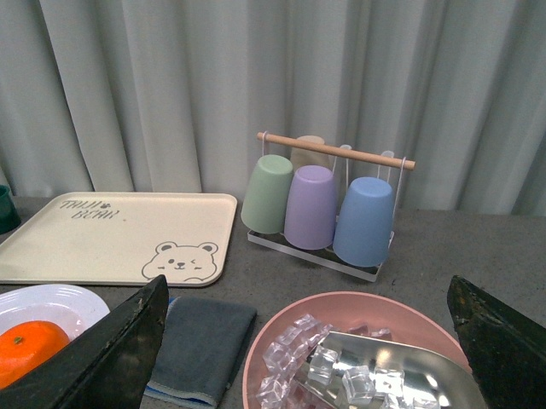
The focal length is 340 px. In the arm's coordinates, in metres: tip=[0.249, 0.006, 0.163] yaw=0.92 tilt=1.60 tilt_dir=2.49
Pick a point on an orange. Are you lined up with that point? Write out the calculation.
Orange: at (31, 342)
Going straight down, the gripper lands: below the picture
Gap right in the picture ≈ -0.269 m
Gap up in the picture ≈ 0.166 m
Picture right, in the arm's axes = (cos(yaw), sin(yaw)) = (cos(0.92), sin(0.92)) = (0.606, 0.796)
Picture up, in the arm's axes = (-sin(yaw), cos(yaw)) = (-0.796, 0.606)
Move = gap right × picture right + gap up × picture up = -0.269 × (0.606, 0.796) + 0.166 × (-0.796, 0.606) = (-0.295, -0.114) m
Target = tip + move = (0.249, 0.006) + (-0.295, -0.114) = (-0.046, -0.108) m
Distance to move = √((-0.295)² + (-0.114)²) = 0.316 m
Lined up (within 0.02 m)? 0.316 ≥ 0.02, so no
